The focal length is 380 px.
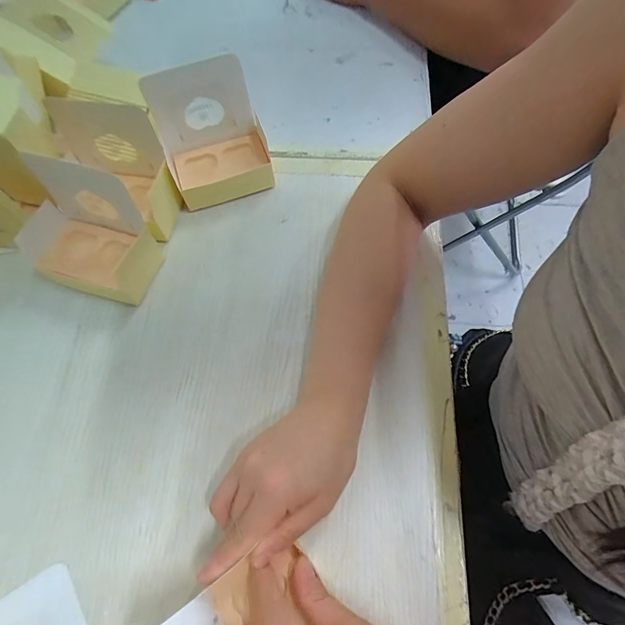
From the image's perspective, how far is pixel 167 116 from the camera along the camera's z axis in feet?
1.23

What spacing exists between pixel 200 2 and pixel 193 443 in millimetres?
722

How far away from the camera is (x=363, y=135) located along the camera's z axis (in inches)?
17.72

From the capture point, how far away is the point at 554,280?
9.17 inches

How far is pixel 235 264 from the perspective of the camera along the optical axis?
0.39 metres

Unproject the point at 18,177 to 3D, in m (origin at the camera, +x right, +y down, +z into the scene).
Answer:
(-0.271, -0.125, 0.349)

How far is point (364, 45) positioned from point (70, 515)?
609 mm

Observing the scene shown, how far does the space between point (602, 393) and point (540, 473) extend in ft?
0.37

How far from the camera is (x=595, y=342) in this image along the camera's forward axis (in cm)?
20.4

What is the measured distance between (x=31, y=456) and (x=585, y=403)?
0.41 meters

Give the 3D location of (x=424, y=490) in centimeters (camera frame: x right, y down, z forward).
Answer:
(8.8, 14.1, 30.0)

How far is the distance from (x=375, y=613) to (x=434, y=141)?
0.35 metres

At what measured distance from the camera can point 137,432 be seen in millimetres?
328

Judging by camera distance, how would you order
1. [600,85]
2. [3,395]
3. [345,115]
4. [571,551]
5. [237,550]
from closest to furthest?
[600,85] → [237,550] → [571,551] → [3,395] → [345,115]

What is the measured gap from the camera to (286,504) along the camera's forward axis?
238mm

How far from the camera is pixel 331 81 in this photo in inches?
19.19

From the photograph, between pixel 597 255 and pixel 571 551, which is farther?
pixel 571 551

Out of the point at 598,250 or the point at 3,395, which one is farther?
the point at 3,395

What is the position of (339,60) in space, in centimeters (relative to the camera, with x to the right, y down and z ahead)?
(3.6, -33.4, 50.1)

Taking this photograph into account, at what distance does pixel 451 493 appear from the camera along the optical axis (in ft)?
0.98

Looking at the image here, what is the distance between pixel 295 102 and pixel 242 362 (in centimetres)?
33.2

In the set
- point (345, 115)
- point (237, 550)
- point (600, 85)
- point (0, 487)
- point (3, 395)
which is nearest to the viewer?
point (600, 85)
